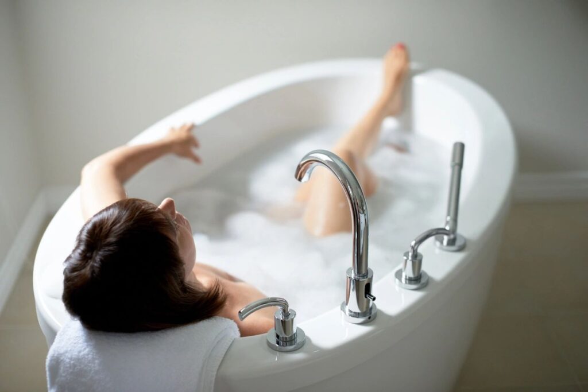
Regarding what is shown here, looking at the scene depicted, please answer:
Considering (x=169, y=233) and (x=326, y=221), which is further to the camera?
(x=326, y=221)

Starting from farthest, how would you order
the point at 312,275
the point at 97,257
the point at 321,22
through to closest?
the point at 321,22, the point at 312,275, the point at 97,257

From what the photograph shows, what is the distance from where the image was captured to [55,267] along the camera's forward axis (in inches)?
47.8

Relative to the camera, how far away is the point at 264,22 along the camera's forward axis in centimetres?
243

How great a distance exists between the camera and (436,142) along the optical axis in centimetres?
222

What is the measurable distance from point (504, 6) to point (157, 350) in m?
2.01

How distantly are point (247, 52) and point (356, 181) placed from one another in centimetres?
163

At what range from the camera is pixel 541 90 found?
257cm

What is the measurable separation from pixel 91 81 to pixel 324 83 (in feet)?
2.92

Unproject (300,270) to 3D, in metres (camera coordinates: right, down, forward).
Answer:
(0.02, 0.19, 1.61)

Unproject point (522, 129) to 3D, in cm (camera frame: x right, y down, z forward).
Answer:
(93, -27, 262)

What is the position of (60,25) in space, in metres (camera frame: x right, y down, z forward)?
(-0.85, -0.62, 2.35)

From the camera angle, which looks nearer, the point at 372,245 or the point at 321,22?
the point at 372,245

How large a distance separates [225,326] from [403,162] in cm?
130

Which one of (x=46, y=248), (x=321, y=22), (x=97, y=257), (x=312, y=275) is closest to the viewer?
(x=97, y=257)

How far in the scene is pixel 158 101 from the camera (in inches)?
99.5

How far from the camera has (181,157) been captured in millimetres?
1875

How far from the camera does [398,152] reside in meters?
2.26

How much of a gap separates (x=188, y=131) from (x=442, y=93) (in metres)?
0.87

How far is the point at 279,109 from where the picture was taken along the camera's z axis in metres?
2.28

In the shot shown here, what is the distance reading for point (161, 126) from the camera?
1.87m

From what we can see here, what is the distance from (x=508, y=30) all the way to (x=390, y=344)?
175cm

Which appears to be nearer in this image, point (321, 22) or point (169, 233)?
point (169, 233)
